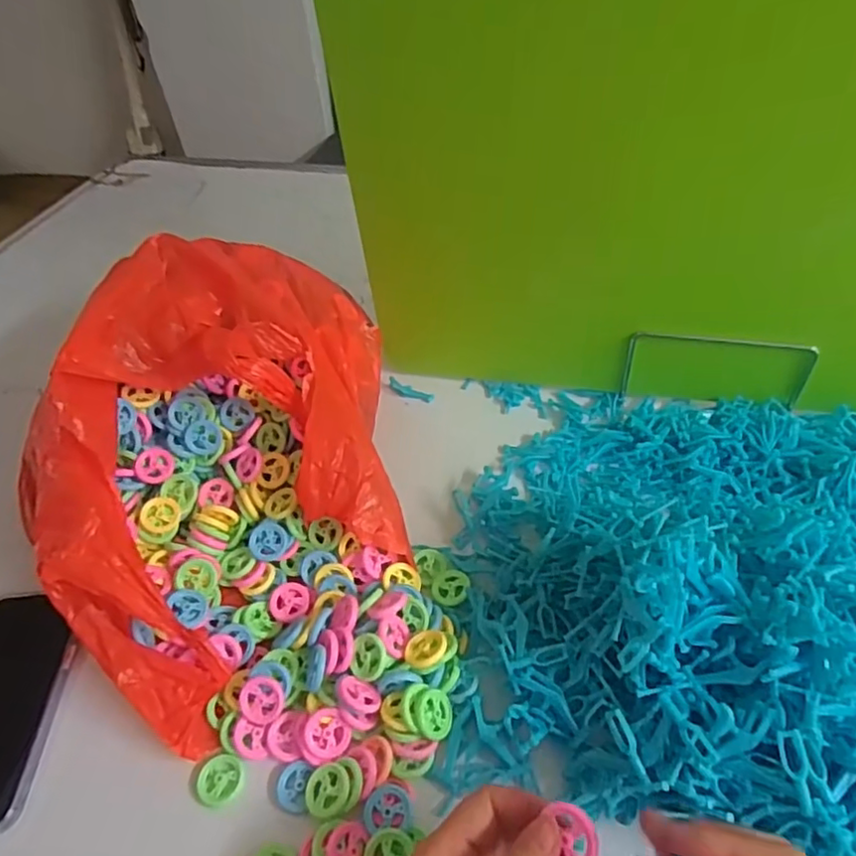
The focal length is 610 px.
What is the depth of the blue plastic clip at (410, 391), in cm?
61.5
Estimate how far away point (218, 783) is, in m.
0.38
